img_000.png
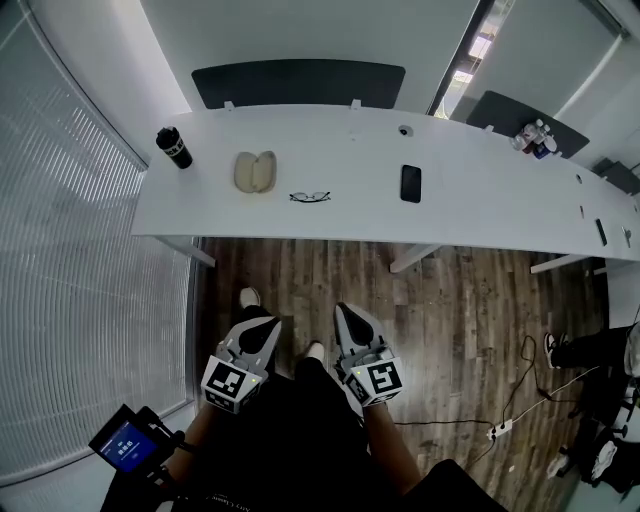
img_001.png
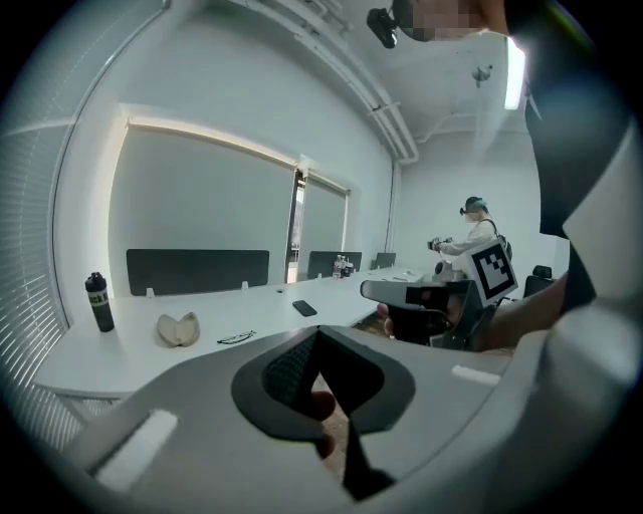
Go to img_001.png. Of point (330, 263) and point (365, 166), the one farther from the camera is point (365, 166).
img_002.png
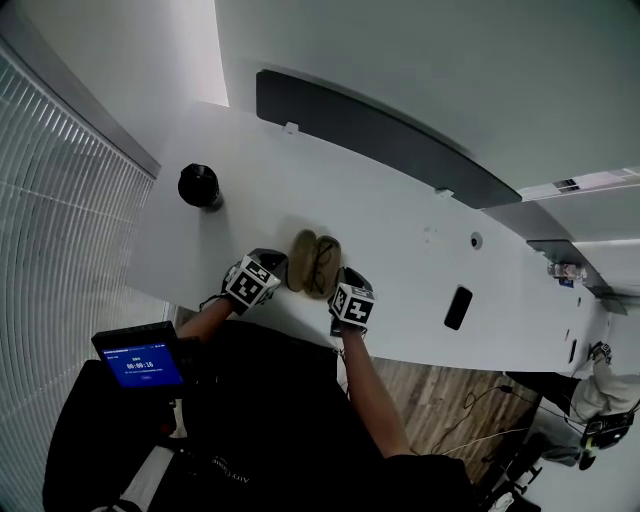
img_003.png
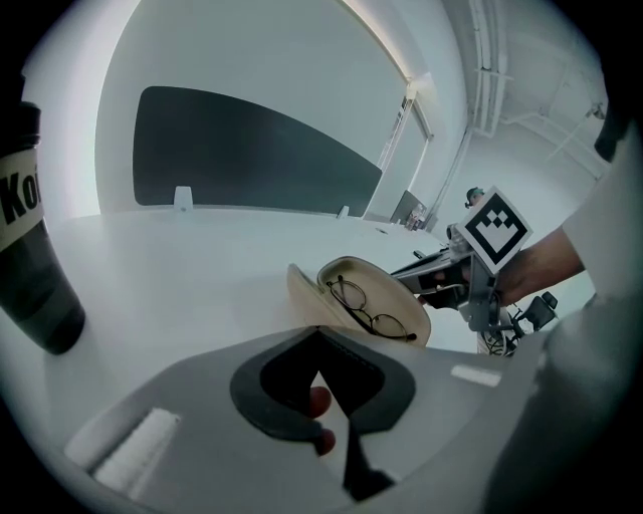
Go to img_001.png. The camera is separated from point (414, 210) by 8.3 feet.
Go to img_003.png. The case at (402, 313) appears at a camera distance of 0.6 feet.
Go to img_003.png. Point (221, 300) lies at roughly 0.5 feet from the camera.
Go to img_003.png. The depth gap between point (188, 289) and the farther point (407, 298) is 0.1 feet.
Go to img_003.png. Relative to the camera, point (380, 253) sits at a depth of 1.4 feet.
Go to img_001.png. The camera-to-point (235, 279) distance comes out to 2.7 feet.
